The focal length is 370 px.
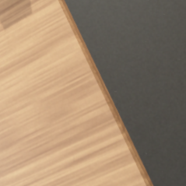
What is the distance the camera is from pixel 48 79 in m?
0.261

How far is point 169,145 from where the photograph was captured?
89.1 cm

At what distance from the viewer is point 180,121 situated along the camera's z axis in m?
0.893

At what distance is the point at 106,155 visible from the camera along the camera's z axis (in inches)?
9.71
